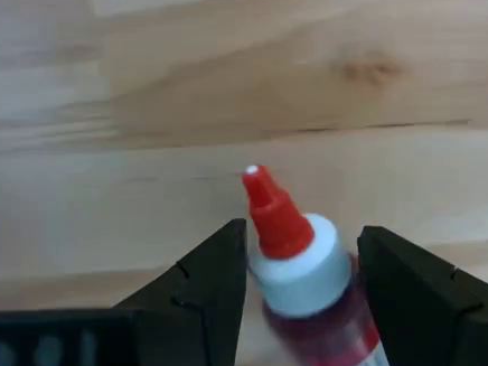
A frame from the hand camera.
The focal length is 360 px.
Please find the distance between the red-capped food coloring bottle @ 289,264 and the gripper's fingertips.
approximately 1.4 cm
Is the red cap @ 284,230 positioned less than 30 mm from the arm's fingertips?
yes
